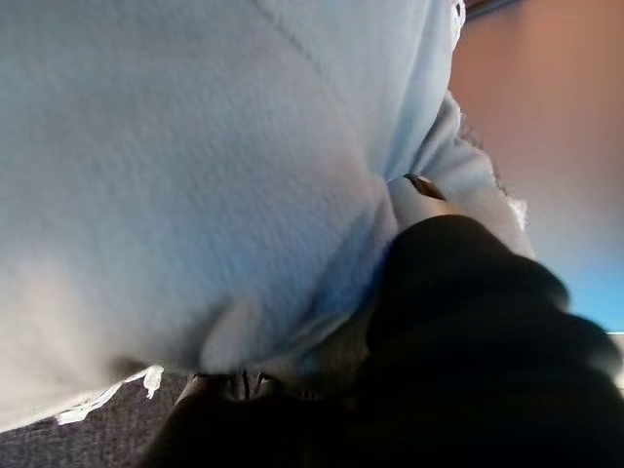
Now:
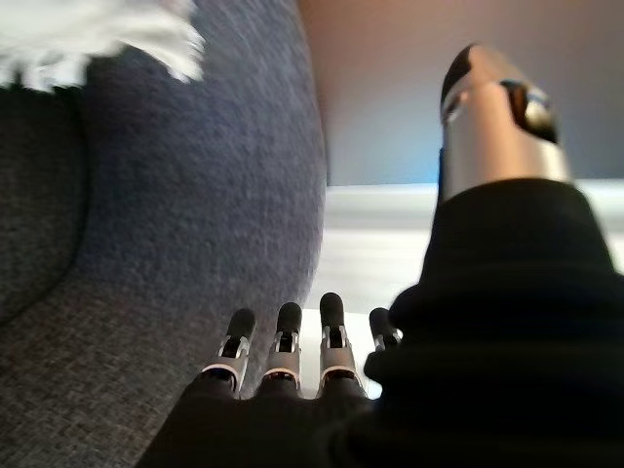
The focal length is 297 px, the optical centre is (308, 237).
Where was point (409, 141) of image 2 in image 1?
[607, 258]
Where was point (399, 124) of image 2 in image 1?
[590, 241]
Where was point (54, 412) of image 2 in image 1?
out of view
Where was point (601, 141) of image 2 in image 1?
out of view
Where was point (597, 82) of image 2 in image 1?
out of view
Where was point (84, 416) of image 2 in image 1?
out of view
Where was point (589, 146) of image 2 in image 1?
out of view
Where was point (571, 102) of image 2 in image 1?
out of view
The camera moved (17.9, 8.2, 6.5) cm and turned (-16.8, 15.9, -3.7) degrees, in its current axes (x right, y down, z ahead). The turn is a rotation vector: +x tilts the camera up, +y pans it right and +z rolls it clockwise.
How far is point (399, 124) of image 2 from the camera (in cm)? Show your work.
Match in image 1: (590, 241)
Lens distortion: small
Corrected for the turn = (590, 241) rotated by (16.8, -15.9, 3.7) degrees = (470, 172)
Shift in x = 470 - 399 = 71 px
Pixels from centre = 470 - 308 = 162 px
Depth = (focal length * move right - pixels from centre * move ahead) / shift = (297 * 17.9 - 162 * 6.5) / 71 = (5316.3 - 1053) / 71 = 4263.3 / 71 = 60.0 cm
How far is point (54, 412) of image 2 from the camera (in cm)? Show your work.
Match in image 1: out of view, so can't triangulate
Depth by eye ~ 29.6 cm
